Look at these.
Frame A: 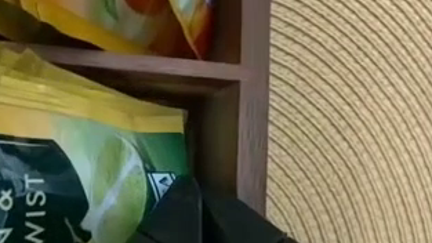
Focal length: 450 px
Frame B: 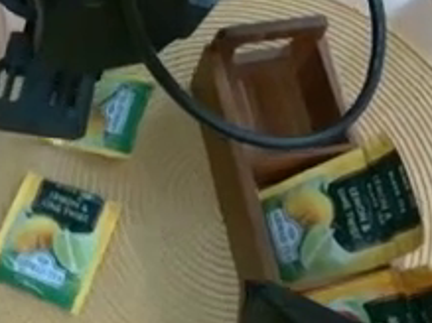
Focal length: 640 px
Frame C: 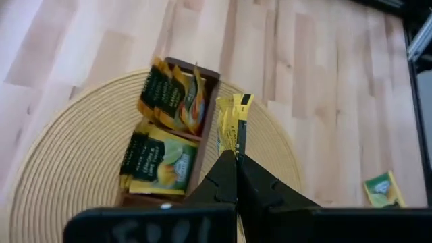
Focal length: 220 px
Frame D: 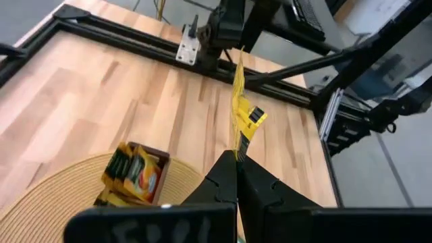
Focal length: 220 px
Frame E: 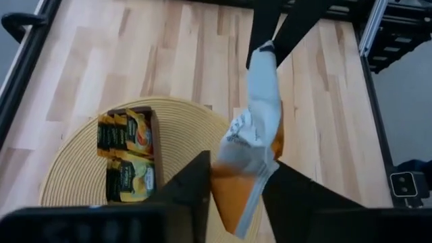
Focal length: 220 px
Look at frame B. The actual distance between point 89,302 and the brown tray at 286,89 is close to 184 millimeters.
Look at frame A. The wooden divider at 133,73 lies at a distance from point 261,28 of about 35 millimeters.
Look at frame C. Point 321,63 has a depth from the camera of 402 millimeters.
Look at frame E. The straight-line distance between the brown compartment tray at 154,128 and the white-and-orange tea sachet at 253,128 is 330 millimeters.
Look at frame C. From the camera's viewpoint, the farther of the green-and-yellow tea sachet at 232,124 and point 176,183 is point 176,183.
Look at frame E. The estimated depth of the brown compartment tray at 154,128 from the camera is 377 millimeters.
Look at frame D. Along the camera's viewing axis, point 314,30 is 820 millimeters out.
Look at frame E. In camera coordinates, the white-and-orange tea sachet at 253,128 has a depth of 70 millimeters.
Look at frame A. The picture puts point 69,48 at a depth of 92 millimeters.
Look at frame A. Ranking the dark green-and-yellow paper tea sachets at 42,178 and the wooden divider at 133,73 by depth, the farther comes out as the wooden divider.
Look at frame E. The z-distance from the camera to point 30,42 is 433 millimeters.
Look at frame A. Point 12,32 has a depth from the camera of 87 millimeters.
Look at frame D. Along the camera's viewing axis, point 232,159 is 96 millimeters out.
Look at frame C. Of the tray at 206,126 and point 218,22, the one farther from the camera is point 218,22.
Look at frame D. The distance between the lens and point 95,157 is 378 millimeters.
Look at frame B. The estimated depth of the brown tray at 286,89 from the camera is 433 millimeters.
